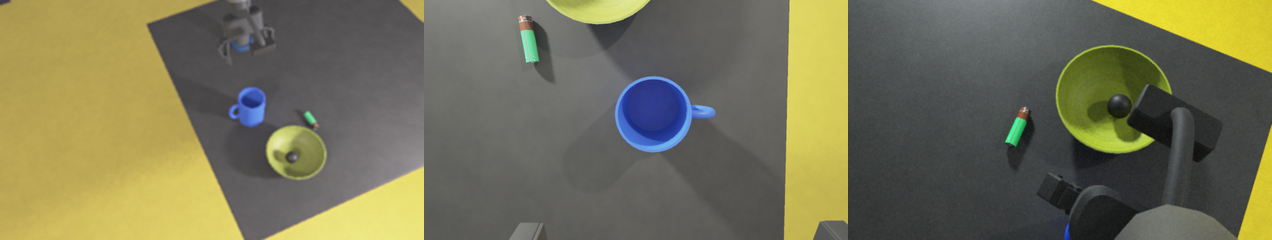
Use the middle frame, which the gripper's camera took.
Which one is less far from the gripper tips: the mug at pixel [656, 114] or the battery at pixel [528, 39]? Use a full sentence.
In the comparison of the mug at pixel [656, 114] and the battery at pixel [528, 39], the gripper's nearest is the mug.

